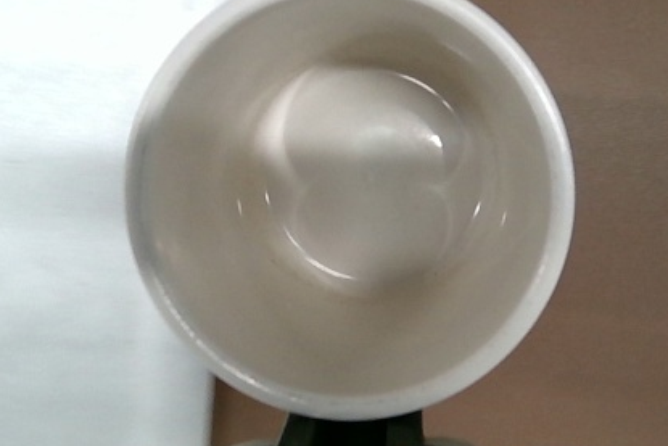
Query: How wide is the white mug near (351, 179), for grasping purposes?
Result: It's about 10.0 cm across.
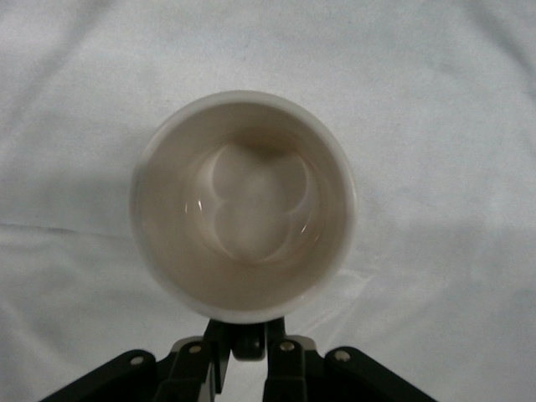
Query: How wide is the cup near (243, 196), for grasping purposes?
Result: It's about 10.9 cm across.
